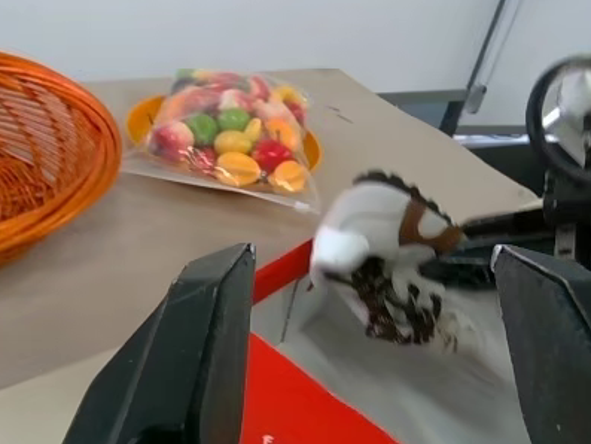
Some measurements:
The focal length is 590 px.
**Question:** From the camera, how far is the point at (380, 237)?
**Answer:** 29.4cm

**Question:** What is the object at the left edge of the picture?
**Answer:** An orange woven basket

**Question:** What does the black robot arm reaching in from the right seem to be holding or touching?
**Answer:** It seems to be holding a blurry white item with brown and dark patches.

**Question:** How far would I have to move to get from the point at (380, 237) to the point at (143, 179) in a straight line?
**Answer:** 27.9cm

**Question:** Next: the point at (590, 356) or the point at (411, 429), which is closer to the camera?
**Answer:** the point at (590, 356)

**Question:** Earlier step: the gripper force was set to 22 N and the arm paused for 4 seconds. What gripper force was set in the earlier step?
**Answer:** 22 N

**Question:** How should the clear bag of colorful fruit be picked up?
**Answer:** Grip it gently by a loose edge of the plastic and lift slowly so the bag doesn't tear or spill.

